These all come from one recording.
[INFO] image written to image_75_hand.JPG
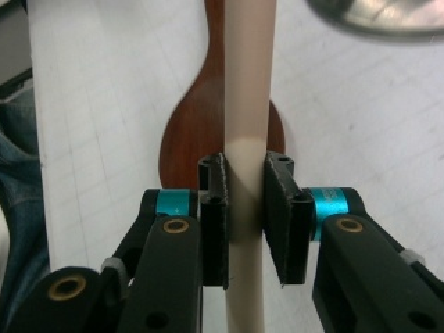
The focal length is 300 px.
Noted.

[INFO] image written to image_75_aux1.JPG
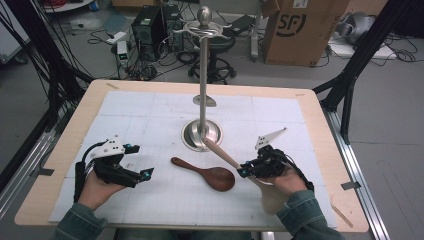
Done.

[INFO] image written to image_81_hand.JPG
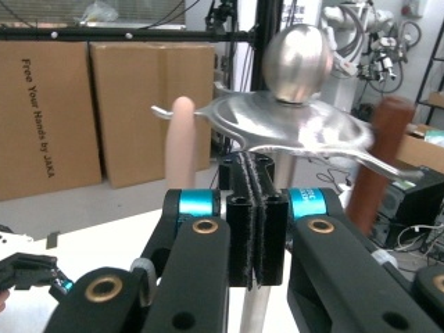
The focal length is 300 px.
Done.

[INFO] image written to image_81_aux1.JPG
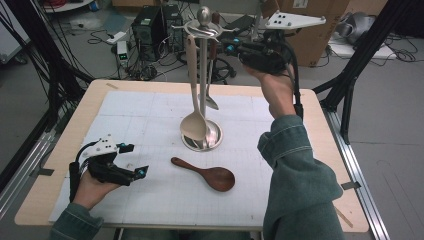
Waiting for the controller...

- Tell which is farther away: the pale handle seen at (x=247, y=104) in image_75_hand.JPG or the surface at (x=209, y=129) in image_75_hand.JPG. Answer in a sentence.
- I'd go with the surface at (x=209, y=129) in image_75_hand.JPG.
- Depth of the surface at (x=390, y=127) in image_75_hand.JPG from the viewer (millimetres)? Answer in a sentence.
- That's 160 mm.
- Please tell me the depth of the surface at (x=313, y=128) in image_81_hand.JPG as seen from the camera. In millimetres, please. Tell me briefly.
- About 132 mm from the camera.
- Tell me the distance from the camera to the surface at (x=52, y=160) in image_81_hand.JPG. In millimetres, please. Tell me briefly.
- 1791 mm from the camera.
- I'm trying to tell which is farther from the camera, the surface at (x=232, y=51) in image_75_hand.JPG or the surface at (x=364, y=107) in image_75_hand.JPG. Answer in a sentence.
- It's the surface at (x=364, y=107) in image_75_hand.JPG.
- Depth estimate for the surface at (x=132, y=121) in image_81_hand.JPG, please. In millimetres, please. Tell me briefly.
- Around 1848 mm.
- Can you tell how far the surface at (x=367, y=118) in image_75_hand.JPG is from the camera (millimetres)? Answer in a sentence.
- The camera is 166 mm from the surface at (x=367, y=118) in image_75_hand.JPG.
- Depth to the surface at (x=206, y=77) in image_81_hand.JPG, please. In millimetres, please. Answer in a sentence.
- It's 1999 mm away.
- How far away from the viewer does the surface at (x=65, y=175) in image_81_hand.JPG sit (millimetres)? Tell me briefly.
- About 1871 mm.
